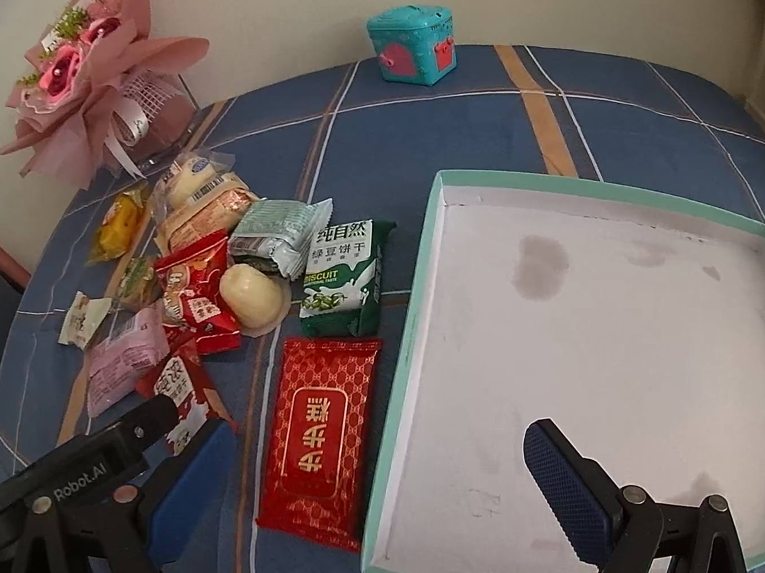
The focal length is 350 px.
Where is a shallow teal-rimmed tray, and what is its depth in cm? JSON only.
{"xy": [406, 558], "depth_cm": 14.3}
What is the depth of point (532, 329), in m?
0.180
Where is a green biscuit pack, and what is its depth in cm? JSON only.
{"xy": [340, 305], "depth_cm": 19.2}
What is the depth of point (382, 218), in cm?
24.3
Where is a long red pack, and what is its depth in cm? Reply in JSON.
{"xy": [315, 458], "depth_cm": 16.8}
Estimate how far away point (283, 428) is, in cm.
18.0
